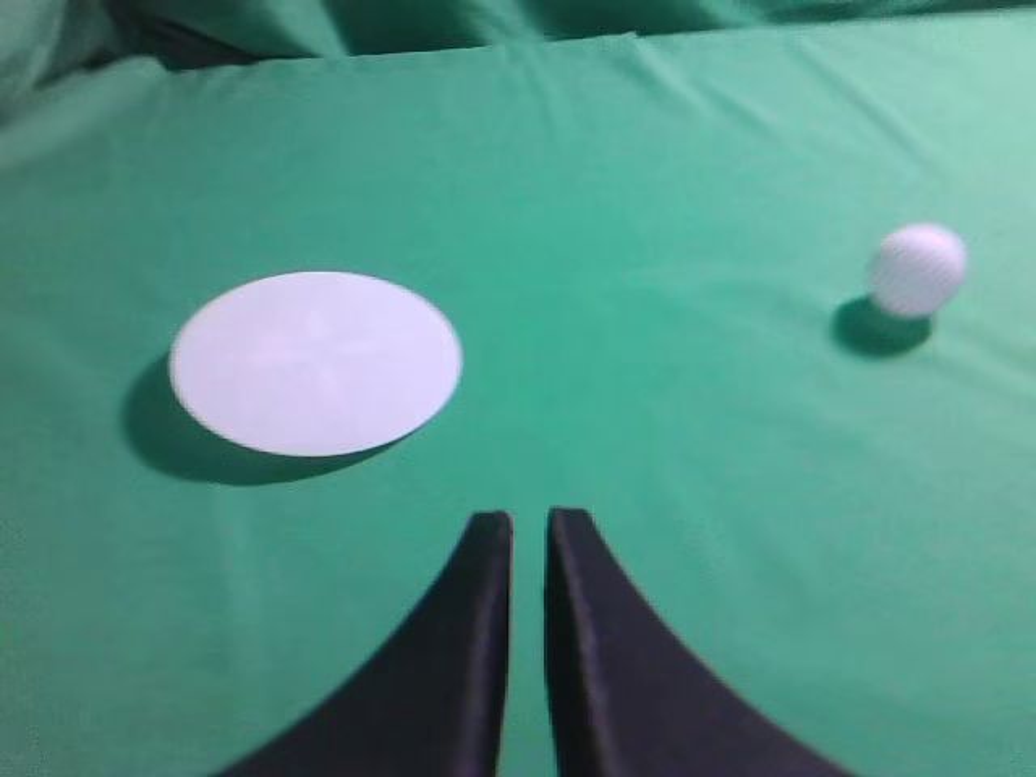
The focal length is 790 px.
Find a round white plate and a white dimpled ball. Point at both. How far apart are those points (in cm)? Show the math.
Round white plate: at (300, 363), depth ≈ 34.2 cm
White dimpled ball: at (918, 267), depth ≈ 35.7 cm
Difference across the image ≈ 27.5 cm
Depth difference = 35.7 - 34.2 = 1.5 cm
Total distance = √(difference across the image² + depth difference²) = √(27.5² + 1.5²) = 27.5 cm
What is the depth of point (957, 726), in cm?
22.8
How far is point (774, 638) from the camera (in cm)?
24.9
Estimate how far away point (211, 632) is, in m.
0.251
